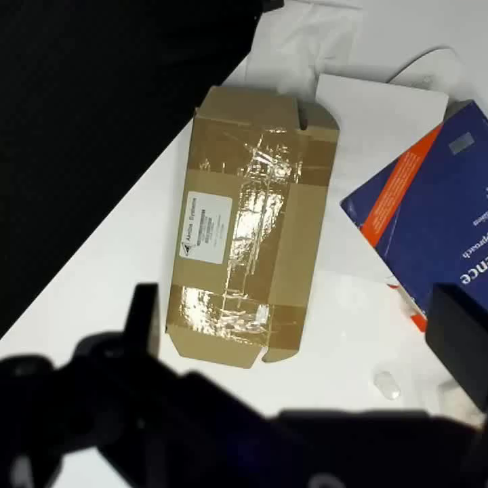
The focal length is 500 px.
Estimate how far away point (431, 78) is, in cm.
54.0
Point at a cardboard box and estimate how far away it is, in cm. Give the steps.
Pixel: (249, 230)
Opposite edges: (223, 365), (273, 91)
Size in the image = √((273 - 223)² + (365 - 91)²) = 279 px
Actual size ≈ 31.1 cm
Depth = focal length × actual size / size in the image = 500 × 31.1 / 279 = 55.7 cm
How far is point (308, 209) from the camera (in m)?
0.519
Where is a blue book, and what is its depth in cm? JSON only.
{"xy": [466, 197], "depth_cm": 54.4}
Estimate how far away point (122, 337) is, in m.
0.123
